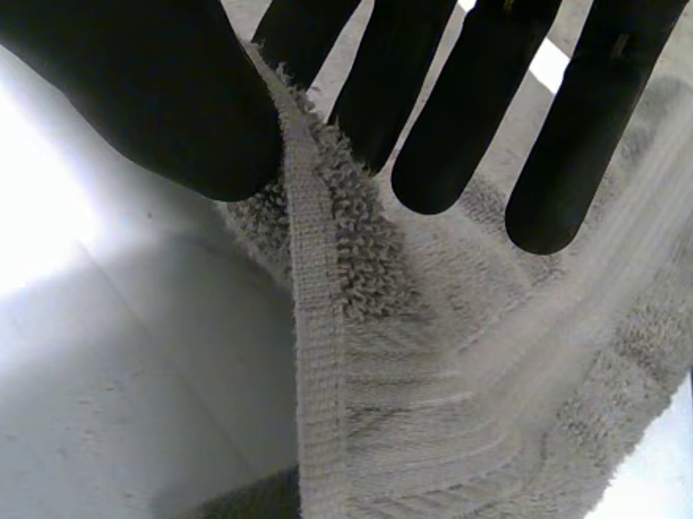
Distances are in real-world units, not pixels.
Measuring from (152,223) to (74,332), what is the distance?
4.2 cm

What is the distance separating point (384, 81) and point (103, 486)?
10.1 cm

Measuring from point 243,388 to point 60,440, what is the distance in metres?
0.043

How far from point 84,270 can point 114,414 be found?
0.038 m

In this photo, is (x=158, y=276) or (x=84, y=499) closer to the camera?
(x=84, y=499)

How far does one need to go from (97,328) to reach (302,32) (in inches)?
3.21

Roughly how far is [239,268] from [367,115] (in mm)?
65

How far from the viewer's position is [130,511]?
12.4cm

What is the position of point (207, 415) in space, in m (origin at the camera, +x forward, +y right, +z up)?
(0.145, -0.032, -0.036)

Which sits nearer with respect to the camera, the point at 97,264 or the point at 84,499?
the point at 84,499

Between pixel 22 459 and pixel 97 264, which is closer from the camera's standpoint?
pixel 22 459

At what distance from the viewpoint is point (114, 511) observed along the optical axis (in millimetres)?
123

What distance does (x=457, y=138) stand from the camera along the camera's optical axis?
5.04 inches

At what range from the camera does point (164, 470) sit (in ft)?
0.434

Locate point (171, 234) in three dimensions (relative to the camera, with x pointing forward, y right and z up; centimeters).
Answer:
(17.3, -4.9, 0.7)

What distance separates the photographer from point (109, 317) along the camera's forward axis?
148mm

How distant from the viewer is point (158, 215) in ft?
0.575

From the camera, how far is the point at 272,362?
0.164 m

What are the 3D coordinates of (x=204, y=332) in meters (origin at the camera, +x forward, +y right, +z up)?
(0.159, -0.036, -0.018)

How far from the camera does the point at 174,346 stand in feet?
0.498

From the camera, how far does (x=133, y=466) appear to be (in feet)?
0.424
